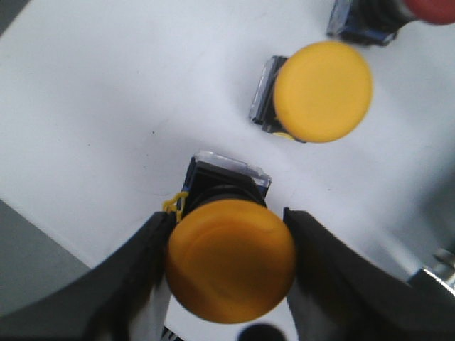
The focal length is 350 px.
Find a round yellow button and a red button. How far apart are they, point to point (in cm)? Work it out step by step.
Round yellow button: at (323, 91), depth ≈ 13.3 cm
Red button: at (438, 12), depth ≈ 13.2 cm
Difference in the image plane ≈ 5.2 cm
Depth difference = 13.3 - 13.2 = 0.1 cm
Distance = sqrt(difference in the image plane^2 + depth difference^2) = sqrt(5.2^2 + 0.1^2) = 5.2 cm
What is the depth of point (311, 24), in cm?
20.3
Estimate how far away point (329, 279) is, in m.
0.08
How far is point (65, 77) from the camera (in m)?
0.20
